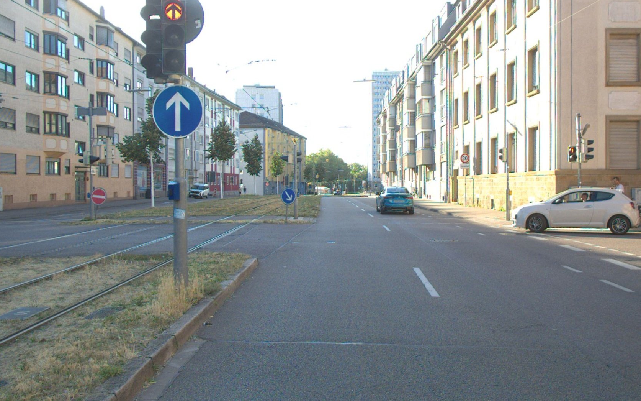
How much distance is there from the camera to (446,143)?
46.6 metres

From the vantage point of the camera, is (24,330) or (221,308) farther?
(221,308)

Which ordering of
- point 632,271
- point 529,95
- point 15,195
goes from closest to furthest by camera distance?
point 632,271 → point 529,95 → point 15,195

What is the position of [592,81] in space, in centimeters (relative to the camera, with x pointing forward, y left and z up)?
(2466, -1106, 462)

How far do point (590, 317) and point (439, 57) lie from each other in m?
44.1

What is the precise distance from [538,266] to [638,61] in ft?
55.9

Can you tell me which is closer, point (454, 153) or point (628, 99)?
point (628, 99)

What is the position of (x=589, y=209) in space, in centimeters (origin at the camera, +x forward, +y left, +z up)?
(1973, -872, -27)

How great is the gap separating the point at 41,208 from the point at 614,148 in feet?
124

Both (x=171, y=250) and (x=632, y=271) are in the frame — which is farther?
(x=171, y=250)

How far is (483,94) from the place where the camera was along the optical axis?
1418 inches

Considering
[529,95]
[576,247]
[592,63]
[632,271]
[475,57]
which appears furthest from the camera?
[475,57]

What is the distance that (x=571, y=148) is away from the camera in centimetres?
2288

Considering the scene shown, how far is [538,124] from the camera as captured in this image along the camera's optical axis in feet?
88.8

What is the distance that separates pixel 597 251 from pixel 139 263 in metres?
10.1

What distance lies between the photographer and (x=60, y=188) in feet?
157

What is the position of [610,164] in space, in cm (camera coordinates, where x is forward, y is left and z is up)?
(2488, -1188, 141)

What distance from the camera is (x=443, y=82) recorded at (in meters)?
47.7

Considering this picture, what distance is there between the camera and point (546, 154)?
85.0 feet

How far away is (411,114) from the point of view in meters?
62.9

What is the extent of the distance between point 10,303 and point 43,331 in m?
2.16

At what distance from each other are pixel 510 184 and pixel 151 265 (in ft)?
75.7

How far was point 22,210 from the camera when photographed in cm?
4160
